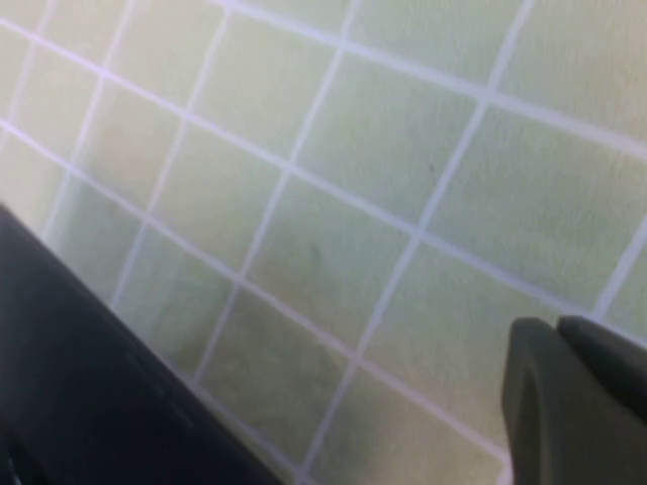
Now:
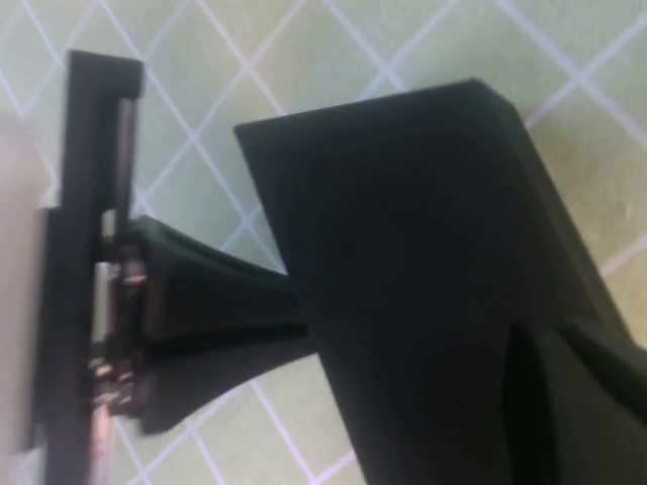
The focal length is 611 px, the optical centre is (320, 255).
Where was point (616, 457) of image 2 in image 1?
on the gripper
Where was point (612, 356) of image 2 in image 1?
on the gripper
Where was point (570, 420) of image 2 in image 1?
on the gripper
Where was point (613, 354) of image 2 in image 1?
on the gripper
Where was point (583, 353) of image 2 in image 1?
on the gripper
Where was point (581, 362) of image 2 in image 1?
on the gripper
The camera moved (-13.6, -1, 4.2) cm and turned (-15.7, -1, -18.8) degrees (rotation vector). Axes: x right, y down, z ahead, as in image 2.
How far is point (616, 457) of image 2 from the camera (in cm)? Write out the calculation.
Same point in image 1: it moves with the camera, so can't triangulate
Depth by eye ≈ 6.3 cm
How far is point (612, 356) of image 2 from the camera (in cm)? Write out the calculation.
Same point in image 1: it moves with the camera, so can't triangulate
Depth by eye ≈ 9.6 cm
